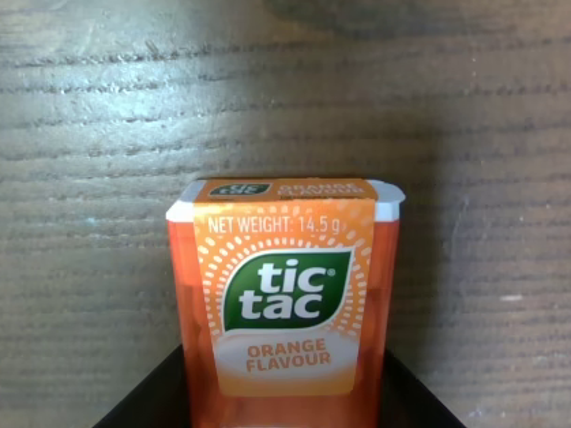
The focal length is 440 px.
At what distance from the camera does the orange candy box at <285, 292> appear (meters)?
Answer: 0.074 meters
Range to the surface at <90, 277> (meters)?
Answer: 0.088 meters
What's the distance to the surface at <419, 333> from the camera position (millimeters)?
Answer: 96 millimeters
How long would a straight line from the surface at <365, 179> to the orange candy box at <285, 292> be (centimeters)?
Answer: 2.6 centimeters
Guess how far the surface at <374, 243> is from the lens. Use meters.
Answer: 0.072 meters
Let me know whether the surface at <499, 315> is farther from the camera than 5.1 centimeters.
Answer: yes
